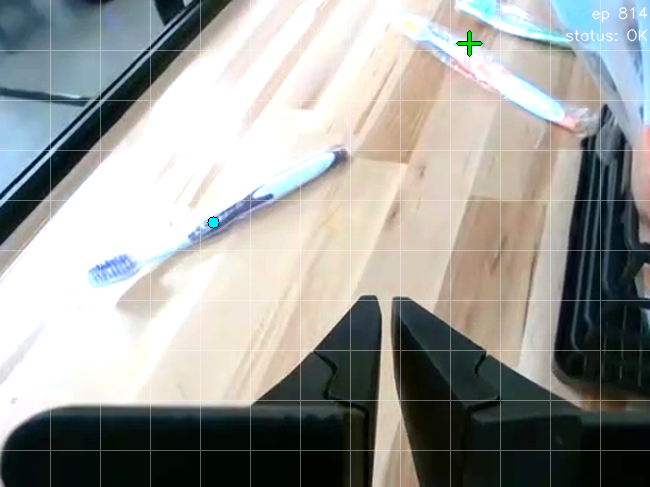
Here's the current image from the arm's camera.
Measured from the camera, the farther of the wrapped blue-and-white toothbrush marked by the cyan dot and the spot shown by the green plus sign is the spot shown by the green plus sign.
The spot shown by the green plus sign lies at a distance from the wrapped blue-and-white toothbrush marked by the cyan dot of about 0.25 m.
